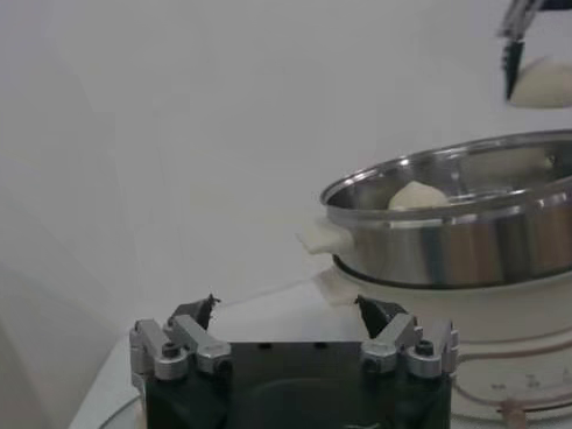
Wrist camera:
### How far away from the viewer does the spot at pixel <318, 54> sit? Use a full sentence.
The spot at pixel <318, 54> appears at a camera distance of 678mm.

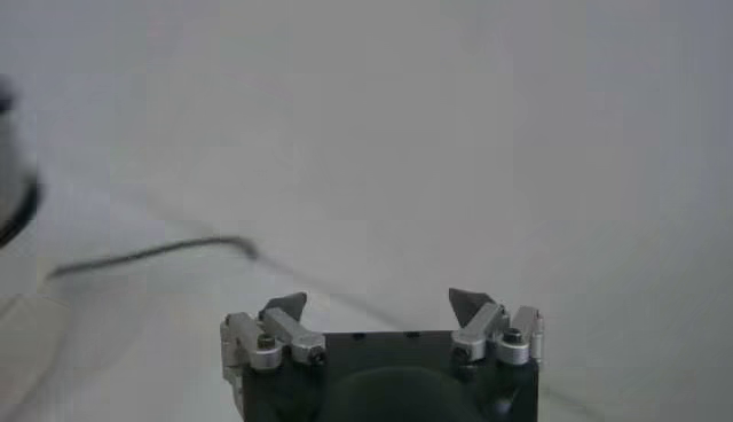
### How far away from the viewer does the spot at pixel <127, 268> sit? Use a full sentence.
The spot at pixel <127, 268> appears at a camera distance of 480mm.

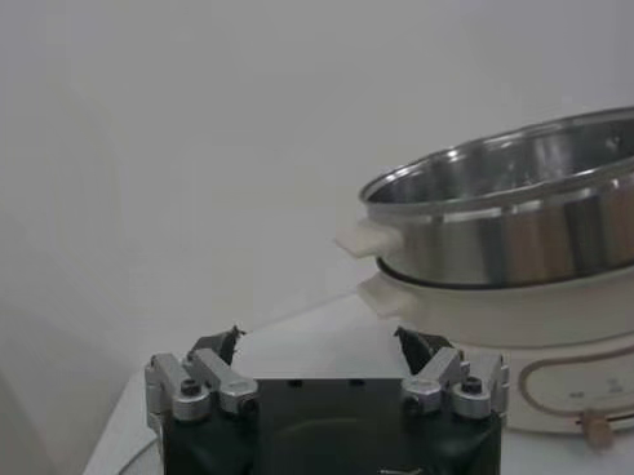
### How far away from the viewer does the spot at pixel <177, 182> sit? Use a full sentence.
The spot at pixel <177, 182> appears at a camera distance of 664mm.

